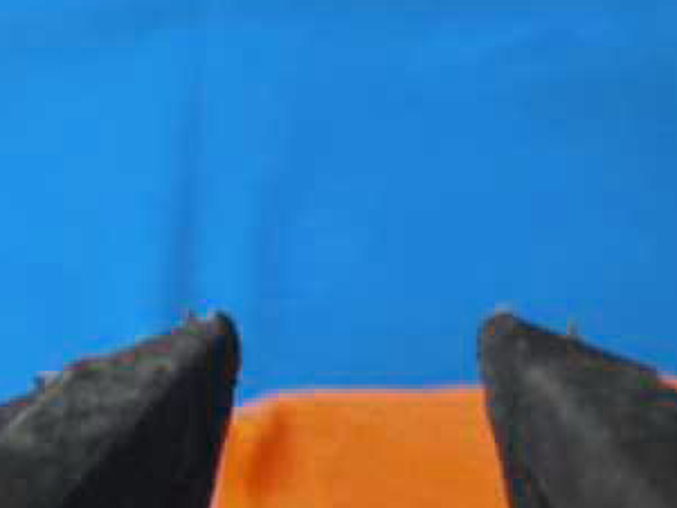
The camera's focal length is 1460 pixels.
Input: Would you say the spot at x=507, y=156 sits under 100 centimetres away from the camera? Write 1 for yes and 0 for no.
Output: 1
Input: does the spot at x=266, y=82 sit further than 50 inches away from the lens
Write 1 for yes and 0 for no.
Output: 0
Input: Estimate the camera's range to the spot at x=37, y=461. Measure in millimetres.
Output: Roughly 103 millimetres.
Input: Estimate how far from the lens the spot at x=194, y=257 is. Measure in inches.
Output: Approximately 19.9 inches.
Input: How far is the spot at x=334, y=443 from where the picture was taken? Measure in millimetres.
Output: Close to 439 millimetres.
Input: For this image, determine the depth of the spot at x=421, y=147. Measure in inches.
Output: 21.0 inches, roughly.
